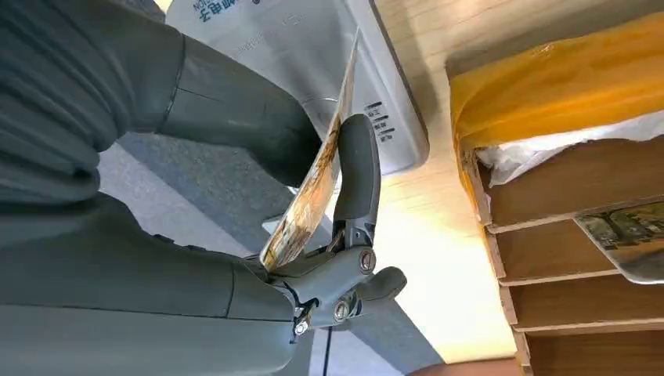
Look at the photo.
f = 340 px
From the camera's point of view, how much farther is the spot at pixel (438, 135) than the sensor seen at (313, 62)? Answer in cm.
Just about 5.2 cm.
From the camera's point of view, how much farther is the spot at pixel (178, 192) than the spot at pixel (534, 270)? Answer in cm.
Just about 133.7 cm.
From the camera's point of view, how much farther is the spot at pixel (550, 22) than the spot at pixel (571, 116)? Answer in cm.
Just about 2.9 cm.
How far off is the spot at pixel (278, 70) from whoever took this picture? Answer in cm.
Maybe 15.4 cm.
